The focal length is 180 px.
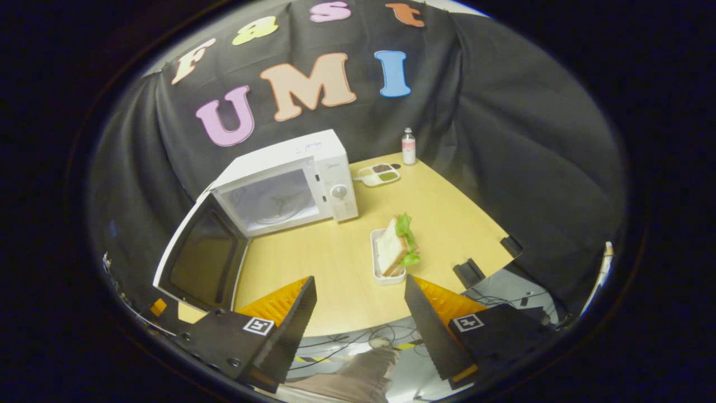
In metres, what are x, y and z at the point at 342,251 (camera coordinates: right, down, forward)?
(-0.044, 0.140, 0.483)

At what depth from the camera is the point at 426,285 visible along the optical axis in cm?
11.5

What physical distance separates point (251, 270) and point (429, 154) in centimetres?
108.7

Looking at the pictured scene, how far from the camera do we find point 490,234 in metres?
0.418

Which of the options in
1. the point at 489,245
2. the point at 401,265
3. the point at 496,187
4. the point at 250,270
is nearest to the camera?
the point at 401,265

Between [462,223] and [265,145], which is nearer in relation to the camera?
[462,223]

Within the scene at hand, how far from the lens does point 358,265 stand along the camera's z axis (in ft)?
1.442

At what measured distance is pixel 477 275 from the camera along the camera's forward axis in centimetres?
32.1

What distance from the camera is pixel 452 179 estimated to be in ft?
3.492

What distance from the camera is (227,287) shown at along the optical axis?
1.114 feet

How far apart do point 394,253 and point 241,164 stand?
1.844ft

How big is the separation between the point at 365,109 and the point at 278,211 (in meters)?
0.617

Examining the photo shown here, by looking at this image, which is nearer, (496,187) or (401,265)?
(401,265)

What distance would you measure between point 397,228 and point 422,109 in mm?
757

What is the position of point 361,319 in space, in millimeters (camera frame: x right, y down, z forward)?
(8, 278, 317)

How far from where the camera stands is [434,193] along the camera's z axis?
0.608 meters

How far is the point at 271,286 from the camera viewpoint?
0.409 m

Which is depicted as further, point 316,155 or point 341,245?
point 341,245

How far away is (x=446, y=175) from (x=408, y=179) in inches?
20.37

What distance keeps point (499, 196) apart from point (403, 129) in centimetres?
68.2

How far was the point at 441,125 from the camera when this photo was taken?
2.782 feet

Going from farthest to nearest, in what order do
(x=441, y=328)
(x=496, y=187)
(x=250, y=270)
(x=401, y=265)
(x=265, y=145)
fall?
1. (x=496, y=187)
2. (x=265, y=145)
3. (x=250, y=270)
4. (x=401, y=265)
5. (x=441, y=328)

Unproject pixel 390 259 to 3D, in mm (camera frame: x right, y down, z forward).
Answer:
(68, 127, 357)
